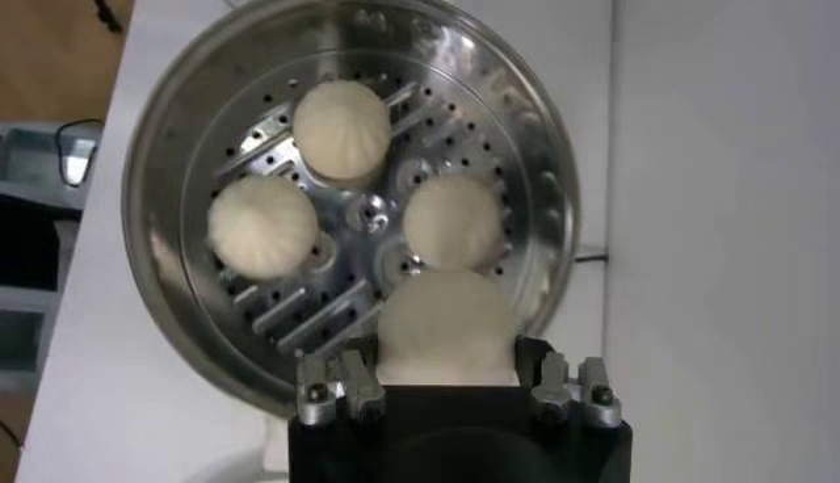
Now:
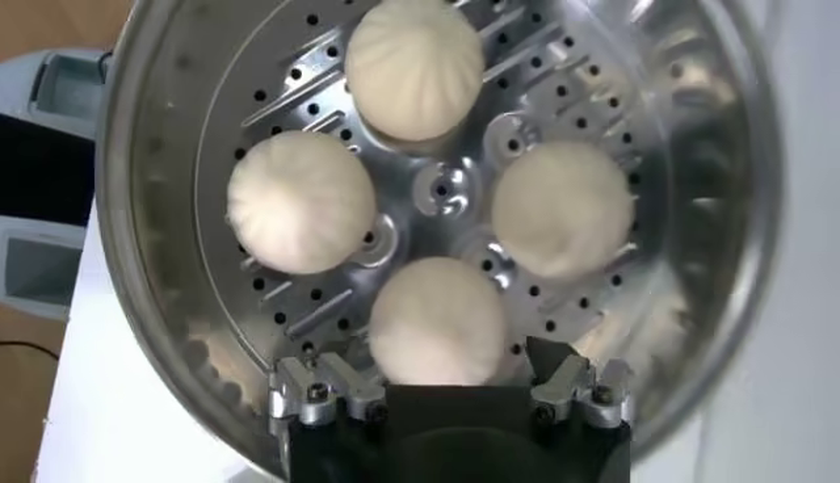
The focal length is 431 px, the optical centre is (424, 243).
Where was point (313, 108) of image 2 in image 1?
[270, 159]
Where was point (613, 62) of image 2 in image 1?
[484, 119]
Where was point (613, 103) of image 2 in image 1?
[486, 147]
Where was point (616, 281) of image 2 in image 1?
[499, 271]
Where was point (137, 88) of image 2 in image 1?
[148, 148]
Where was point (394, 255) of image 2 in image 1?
[335, 261]
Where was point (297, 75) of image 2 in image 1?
[257, 136]
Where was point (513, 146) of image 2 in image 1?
[417, 179]
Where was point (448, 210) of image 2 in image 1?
[374, 227]
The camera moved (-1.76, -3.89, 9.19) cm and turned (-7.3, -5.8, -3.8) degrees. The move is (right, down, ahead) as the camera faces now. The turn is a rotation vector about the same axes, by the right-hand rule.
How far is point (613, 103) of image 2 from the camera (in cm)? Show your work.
In image 1: (486, 147)
Lens distortion: small
With the camera's turn undone = (486, 147) rotated by (7.3, 5.8, 3.8) degrees = (543, 91)
Disparity in x = 543 - 613 = -70 px
Pixels from centre = 543 - 424 = 119 px
Depth = (focal length * move right - pixels from centre * move ahead) / disparity = (431 * (-1.76) - 119 * 9.19) / (-70) = (-758.56 - 1093.61) / (-70) = -1852.17 / (-70) = 26.5 cm
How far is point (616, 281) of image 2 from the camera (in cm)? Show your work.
In image 1: (499, 271)
Lens distortion: small
With the camera's turn undone = (499, 271) rotated by (7.3, 5.8, 3.8) degrees = (545, 223)
Disparity in x = 545 - 616 = -71 px
Pixels from centre = 545 - 424 = 121 px
Depth = (focal length * move right - pixels from centre * move ahead) / disparity = (431 * (-1.76) - 121 * 9.19) / (-71) = (-758.56 - 1111.99) / (-71) = -1870.55 / (-71) = 26.3 cm
